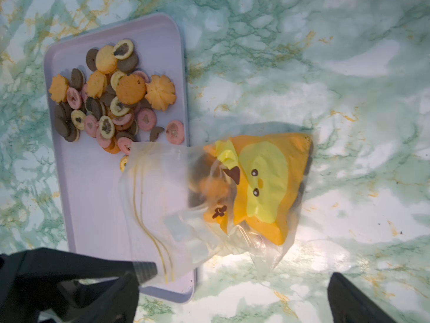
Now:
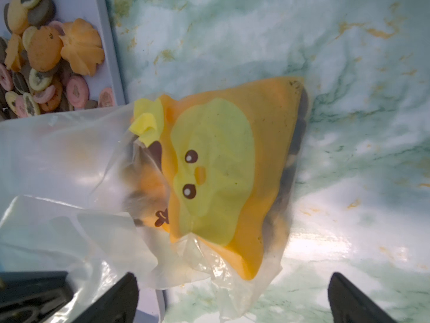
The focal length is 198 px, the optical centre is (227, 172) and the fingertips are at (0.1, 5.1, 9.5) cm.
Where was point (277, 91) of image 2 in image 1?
[298, 141]
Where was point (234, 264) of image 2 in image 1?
[272, 236]
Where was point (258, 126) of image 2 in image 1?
[289, 159]
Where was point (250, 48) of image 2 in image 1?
[281, 113]
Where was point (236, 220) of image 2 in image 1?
[277, 209]
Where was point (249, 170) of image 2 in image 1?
[285, 182]
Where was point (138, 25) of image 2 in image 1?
[206, 86]
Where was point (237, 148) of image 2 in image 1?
[278, 170]
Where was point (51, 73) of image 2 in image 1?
[132, 105]
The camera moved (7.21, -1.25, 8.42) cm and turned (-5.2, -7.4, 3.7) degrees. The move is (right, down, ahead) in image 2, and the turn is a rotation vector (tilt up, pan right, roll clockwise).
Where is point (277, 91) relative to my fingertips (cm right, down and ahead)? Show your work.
Match in image 1: (298, 141)
Lens distortion: small
Without the rotation = (298, 141) rotated by (5.2, 7.4, -3.7) degrees = (327, 114)
Shift in x = 327 - 277 = 50 px
Pixels from centre = 327 - 227 = 100 px
Depth = (focal length * move right - pixels from centre * move ahead) / shift = (198 * 7.21 - 100 * 8.42) / 50 = (1427.58 - 842) / 50 = 585.58 / 50 = 11.7 cm
Right of the camera: about 2.9 cm
Down from the camera: about -4.4 cm
Offset = (right, down, depth) - fingertips = (2.9, -4.4, 11.7) - (0.1, 5.1, 9.5) = (2.8, -9.5, 2.2) cm
Between the fingers? no
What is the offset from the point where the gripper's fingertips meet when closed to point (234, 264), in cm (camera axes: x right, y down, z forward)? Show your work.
Match in image 1: (272, 236)
Lens distortion: small
Without the rotation = (272, 236) rotated by (5.2, 7.4, -3.7) degrees = (302, 215)
Shift in x = 302 - 234 = 68 px
Pixels from centre = 302 - 227 = 75 px
Depth = (focal length * move right - pixels from centre * move ahead) / shift = (198 * 7.21 - 75 * 8.42) / 68 = (1427.58 - 631.5) / 68 = 796.08 / 68 = 11.7 cm
Right of the camera: about 0.4 cm
Down from the camera: about 5.1 cm
Offset = (right, down, depth) - fingertips = (0.4, 5.1, 11.7) - (0.1, 5.1, 9.5) = (0.3, 0.0, 2.2) cm
Between the fingers? no
